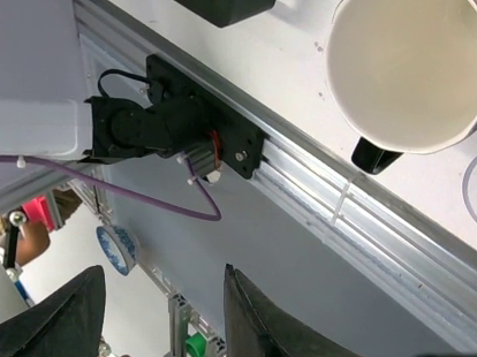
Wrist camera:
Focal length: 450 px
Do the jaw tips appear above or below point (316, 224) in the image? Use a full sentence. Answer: The jaw tips appear below point (316, 224) in the image.
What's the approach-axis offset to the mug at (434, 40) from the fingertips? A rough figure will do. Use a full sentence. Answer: The mug at (434, 40) lies ahead of the gripper tips, along the gripper axis, by 0.15 m.
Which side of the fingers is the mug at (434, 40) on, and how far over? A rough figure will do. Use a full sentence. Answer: The lateral move that lines the hand up with the mug at (434, 40) is 0.15 m to the right.
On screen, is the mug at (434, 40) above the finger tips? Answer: Yes.
